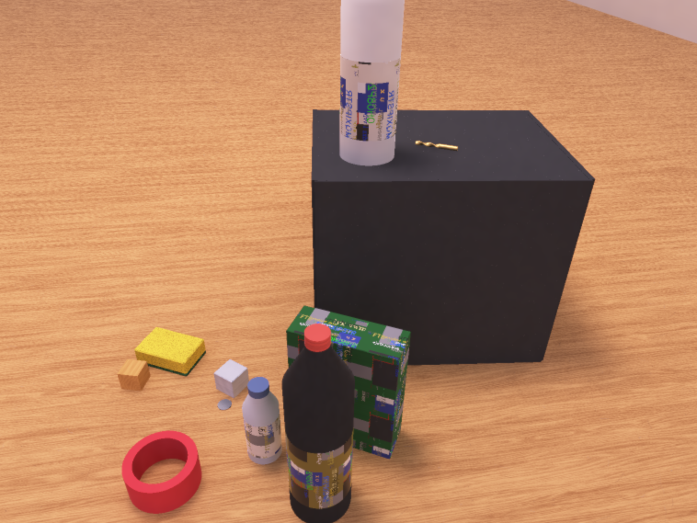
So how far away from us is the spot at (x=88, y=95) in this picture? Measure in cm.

Maybe 229.3 cm.

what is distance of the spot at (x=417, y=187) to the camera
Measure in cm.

I'd estimate 81.5 cm.

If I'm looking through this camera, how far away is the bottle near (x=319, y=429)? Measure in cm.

65.0 cm from the camera.

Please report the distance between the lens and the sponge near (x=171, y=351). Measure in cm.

Depth: 99.1 cm.

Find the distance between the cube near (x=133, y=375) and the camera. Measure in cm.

Approximately 93.9 cm.

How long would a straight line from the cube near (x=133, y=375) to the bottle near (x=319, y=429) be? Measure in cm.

Around 43.8 cm, point to point.

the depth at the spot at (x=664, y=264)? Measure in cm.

The spot at (x=664, y=264) sits about 131.3 cm away.

